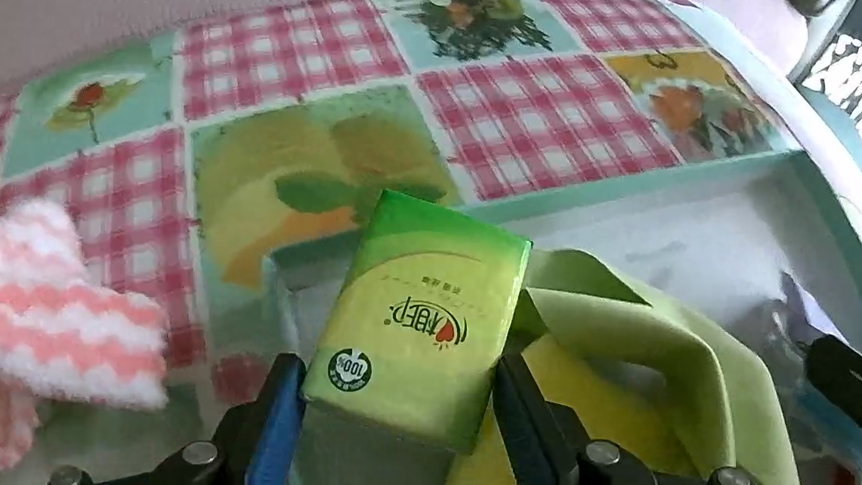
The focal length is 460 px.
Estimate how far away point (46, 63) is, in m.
0.252
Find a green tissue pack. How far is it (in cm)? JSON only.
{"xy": [412, 342], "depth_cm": 11.4}
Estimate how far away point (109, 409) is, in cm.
14.3
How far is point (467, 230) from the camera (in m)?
0.127
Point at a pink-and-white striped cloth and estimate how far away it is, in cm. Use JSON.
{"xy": [1, 319], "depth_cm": 9.6}
